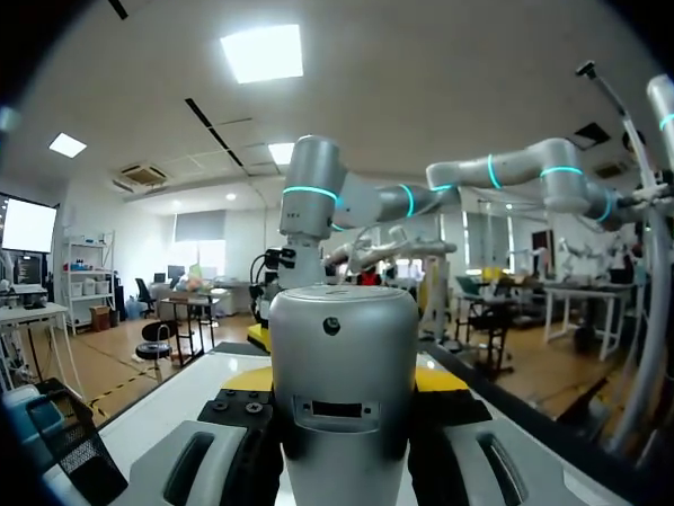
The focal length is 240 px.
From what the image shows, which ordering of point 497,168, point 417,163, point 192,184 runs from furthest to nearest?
point 192,184
point 417,163
point 497,168

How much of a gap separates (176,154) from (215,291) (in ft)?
7.03

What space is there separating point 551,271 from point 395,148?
14.604 ft

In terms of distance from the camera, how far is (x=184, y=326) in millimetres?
3157

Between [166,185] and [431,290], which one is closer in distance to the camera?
[431,290]

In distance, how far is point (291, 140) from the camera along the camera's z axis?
9.198ft

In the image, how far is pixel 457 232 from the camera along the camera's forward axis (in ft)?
14.22

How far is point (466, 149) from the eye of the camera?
8.967 feet

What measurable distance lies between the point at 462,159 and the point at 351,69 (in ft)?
7.50

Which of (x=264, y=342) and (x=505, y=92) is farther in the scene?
(x=505, y=92)

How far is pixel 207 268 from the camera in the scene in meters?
4.62

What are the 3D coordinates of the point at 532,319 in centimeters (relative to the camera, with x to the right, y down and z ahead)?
(324.4, 106.4, 287.2)

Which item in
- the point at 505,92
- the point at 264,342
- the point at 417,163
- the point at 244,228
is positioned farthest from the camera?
the point at 244,228

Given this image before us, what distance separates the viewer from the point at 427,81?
1.63m

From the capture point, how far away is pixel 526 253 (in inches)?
152.57

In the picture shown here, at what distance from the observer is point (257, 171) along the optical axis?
3.72m

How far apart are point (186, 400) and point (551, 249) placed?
618.2 centimetres

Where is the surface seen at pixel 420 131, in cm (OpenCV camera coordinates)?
(99.5, -149.9, 251.0)

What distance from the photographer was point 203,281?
6.588ft

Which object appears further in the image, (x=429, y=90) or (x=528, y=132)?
(x=528, y=132)

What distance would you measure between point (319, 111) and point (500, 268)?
4269 millimetres

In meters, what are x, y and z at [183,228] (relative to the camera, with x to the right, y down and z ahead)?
(-3.526, -0.612, 4.641)

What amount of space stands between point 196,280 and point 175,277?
3492 mm
